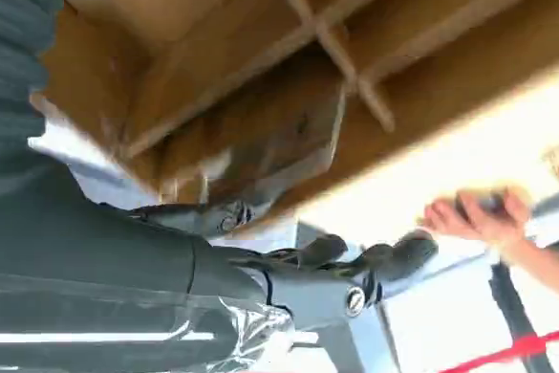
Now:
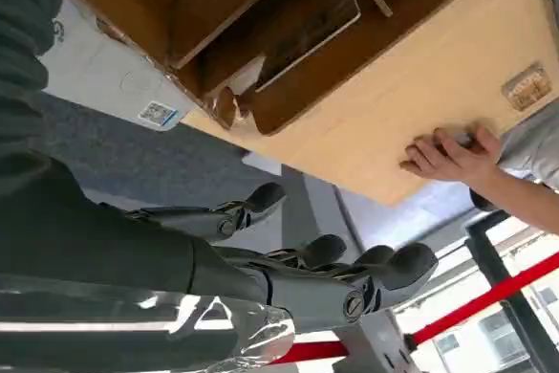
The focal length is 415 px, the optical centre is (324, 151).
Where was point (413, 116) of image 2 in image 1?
[436, 179]
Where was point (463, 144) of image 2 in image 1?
[489, 209]
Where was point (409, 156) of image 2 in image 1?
[427, 217]
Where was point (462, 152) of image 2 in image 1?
[486, 220]
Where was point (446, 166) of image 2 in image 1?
[466, 232]
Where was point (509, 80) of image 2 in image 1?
[550, 151]
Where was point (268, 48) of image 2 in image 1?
[238, 144]
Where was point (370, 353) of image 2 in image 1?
out of view
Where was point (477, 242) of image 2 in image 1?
[500, 286]
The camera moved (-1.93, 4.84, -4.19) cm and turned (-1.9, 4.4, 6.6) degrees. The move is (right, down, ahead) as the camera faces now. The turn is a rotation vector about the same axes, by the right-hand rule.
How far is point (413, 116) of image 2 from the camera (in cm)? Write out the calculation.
Same point in image 1: (436, 179)
Lens distortion: small
Without the rotation = (436, 179) rotated by (1.9, -4.4, -6.6) degrees = (404, 154)
Parallax in y = 154 - 116 = 38 px
Pixels from centre = 154 - 151 = 3 px
Depth = (focal length × move down - pixels from centre × move ahead) / parallax = (415 × 4.84 - 3 × (-4.19)) / 38 = (2008.6 - (-12.57)) / 38 = 2021.17 / 38 = 53.2 cm
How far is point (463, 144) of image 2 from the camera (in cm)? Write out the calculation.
Same point in image 1: (489, 209)
Lens distortion: small
Without the rotation = (489, 209) rotated by (1.9, -4.4, -6.6) degrees = (457, 177)
Parallax in y = 177 - 144 = 33 px
Pixels from centre = 177 - 151 = 26 px
Depth = (focal length × move down - pixels from centre × move ahead) / parallax = (415 × 4.84 - 26 × (-4.19)) / 33 = (2008.6 - (-108.94)) / 33 = 2117.54 / 33 = 64.2 cm
